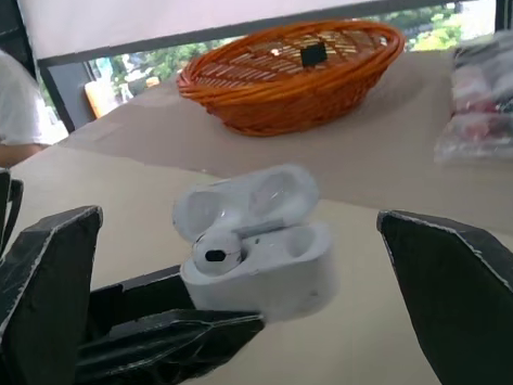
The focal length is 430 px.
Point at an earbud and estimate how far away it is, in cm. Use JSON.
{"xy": [217, 251], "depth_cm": 14.2}
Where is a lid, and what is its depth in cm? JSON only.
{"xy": [258, 202], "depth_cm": 15.0}
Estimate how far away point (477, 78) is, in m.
0.39
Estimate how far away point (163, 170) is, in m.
0.49
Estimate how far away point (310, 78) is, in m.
0.41
